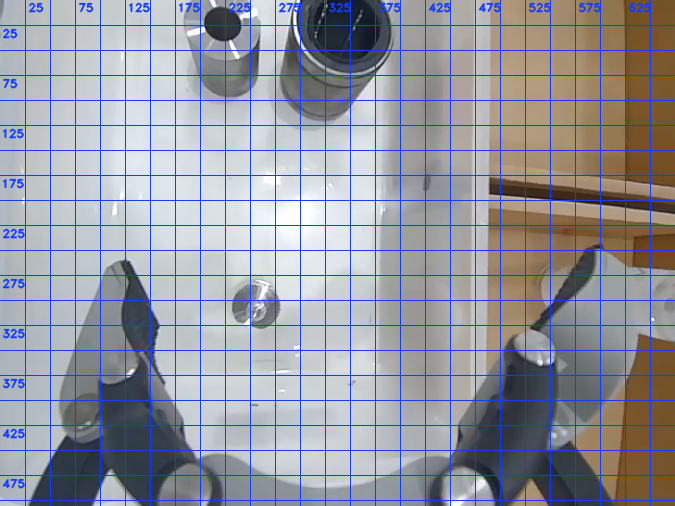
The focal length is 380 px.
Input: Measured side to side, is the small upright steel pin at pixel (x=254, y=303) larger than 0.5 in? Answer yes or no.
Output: Yes
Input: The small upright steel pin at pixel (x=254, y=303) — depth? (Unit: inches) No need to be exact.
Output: Approximately 8 in
